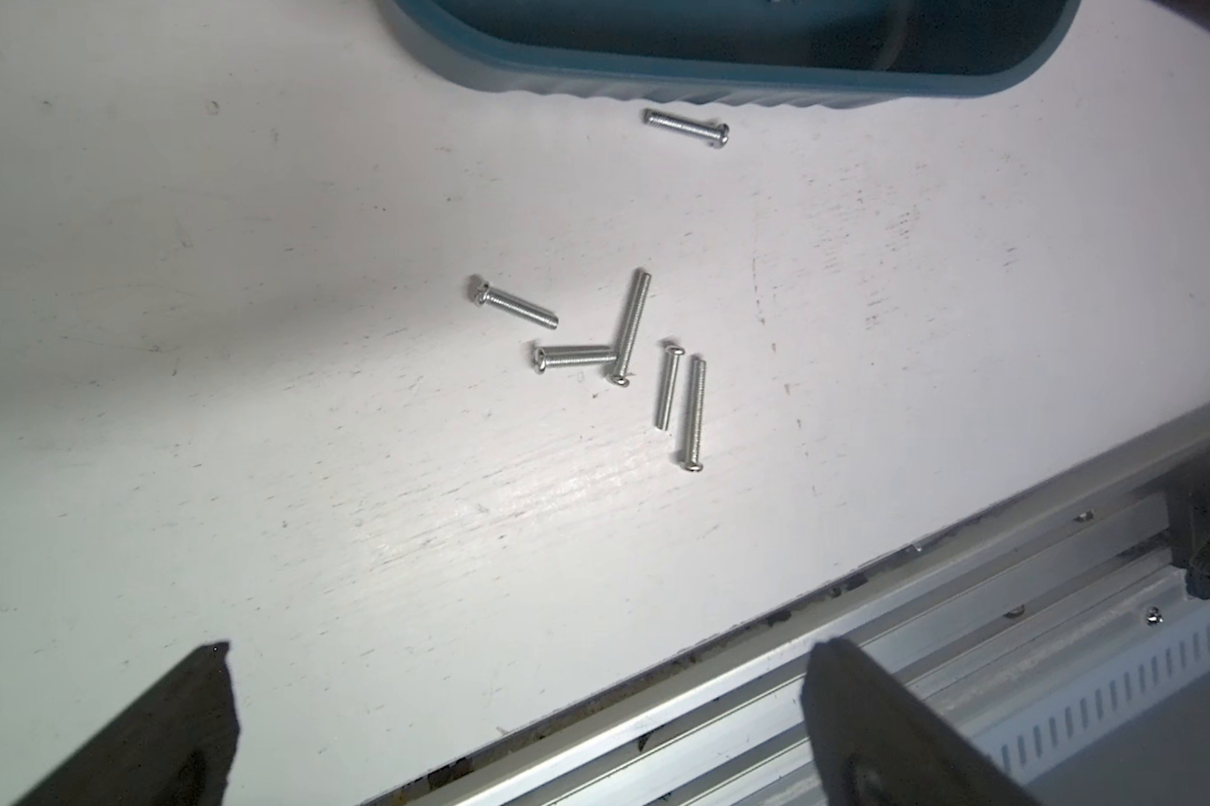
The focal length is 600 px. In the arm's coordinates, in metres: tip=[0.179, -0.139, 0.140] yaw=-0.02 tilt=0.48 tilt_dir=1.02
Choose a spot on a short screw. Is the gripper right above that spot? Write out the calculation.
Short screw: pixel (641, 276)
Where the gripper would land: (438, 455)
Offset right in the image ≈ 0.080 m
Offset up in the image ≈ 0.063 m
Image right, in the arm's axes = (cos(yaw), sin(yaw)) = (cos(-0.02), sin(-0.02)) = (1.000, -0.020)
Image up, in the arm's axes = (-sin(yaw), cos(yaw)) = (0.020, 1.000)
Move = offset right × image right + offset up × image up = 0.080 × (1.000, -0.020) + 0.063 × (0.020, 1.000) = (0.081, 0.061) m
Goal = tip + move = (0.179, -0.139) + (0.081, 0.061) = (0.260, -0.078) m
Distance to move = √(0.081² + 0.061²) = 0.101 m
Lined up (within 0.02 m)? 0.101 ≥ 0.02, so no
